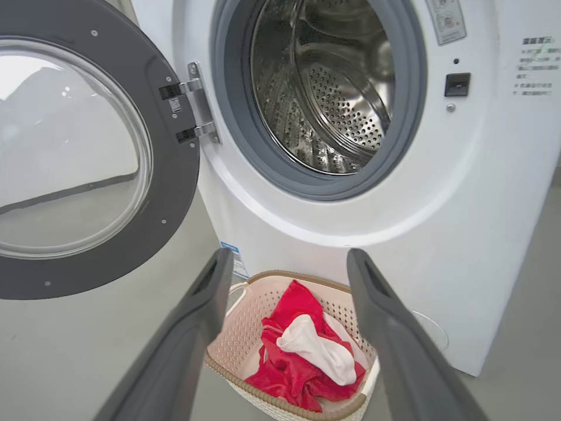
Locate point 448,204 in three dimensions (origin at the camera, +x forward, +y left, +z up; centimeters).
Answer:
(33.3, -19.4, 0.7)

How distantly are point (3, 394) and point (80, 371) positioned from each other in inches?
7.02

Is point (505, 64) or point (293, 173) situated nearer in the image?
point (505, 64)

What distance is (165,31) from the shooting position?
46.8 cm

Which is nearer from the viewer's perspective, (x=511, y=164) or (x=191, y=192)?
(x=511, y=164)

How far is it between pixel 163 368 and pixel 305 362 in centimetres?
41.7

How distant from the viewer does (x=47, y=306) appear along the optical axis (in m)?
0.822

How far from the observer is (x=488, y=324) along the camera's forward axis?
0.377 metres

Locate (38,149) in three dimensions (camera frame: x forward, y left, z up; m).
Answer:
(0.394, 0.331, 0.084)

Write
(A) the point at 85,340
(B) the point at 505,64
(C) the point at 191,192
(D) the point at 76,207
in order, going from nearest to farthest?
1. (B) the point at 505,64
2. (D) the point at 76,207
3. (C) the point at 191,192
4. (A) the point at 85,340

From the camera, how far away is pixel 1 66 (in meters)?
0.349

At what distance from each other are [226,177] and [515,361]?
616 mm

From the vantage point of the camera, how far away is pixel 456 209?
1.086 ft

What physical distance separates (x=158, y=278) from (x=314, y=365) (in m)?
0.609

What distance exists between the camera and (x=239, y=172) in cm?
56.2

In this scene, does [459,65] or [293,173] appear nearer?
[459,65]

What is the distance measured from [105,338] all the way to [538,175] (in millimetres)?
873

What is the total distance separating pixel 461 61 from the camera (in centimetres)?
28.1

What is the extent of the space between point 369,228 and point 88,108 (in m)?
0.444

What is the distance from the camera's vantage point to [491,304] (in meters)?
0.360

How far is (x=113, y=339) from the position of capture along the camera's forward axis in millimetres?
680

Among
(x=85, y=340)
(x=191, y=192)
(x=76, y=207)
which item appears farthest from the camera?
(x=85, y=340)

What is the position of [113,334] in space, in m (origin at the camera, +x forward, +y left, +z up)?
(0.694, 0.419, -0.309)
